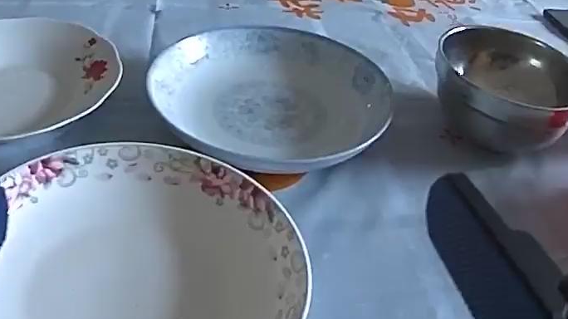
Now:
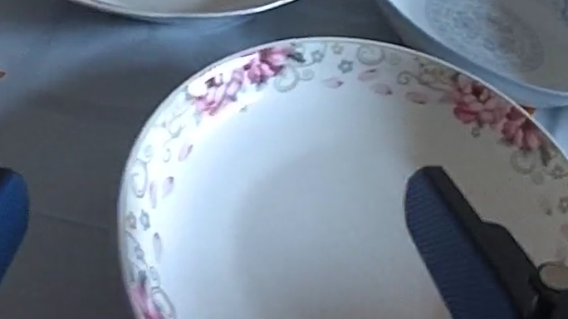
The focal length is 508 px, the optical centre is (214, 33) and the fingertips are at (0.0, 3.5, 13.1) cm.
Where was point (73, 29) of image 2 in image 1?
out of view
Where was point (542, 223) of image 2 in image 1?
[271, 267]
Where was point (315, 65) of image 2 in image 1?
[87, 165]
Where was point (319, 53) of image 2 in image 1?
[89, 156]
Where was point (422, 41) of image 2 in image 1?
[179, 136]
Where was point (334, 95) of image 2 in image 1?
[105, 185]
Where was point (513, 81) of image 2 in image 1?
[279, 154]
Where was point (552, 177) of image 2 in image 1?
[276, 231]
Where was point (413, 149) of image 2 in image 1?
[168, 219]
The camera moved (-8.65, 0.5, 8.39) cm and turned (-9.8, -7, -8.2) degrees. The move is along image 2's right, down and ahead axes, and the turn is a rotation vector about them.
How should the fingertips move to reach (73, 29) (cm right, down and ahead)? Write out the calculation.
In image 1: out of view, so can't triangulate
Estimated depth ≈ 24.9 cm
Right of the camera ≈ -7.1 cm
Down from the camera ≈ -0.2 cm
From the fingertips = (right, down, depth) − fingertips = (-7.1, -0.2, 24.9) − (0.0, 3.5, 13.1) = (-7.1, -3.7, 11.8) cm
Is that point where the fingertips would close? no
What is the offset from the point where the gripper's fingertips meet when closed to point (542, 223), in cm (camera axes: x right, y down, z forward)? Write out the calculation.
In image 1: (271, 267)
Lens distortion: too large to triangulate
Estimated depth ≈ 15.8 cm
Right of the camera ≈ 12.8 cm
Down from the camera ≈ 7.4 cm
From the fingertips = (right, down, depth) − fingertips = (12.8, 7.4, 15.8) − (0.0, 3.5, 13.1) = (12.8, 3.9, 2.7) cm
Is that point where the fingertips would close? no
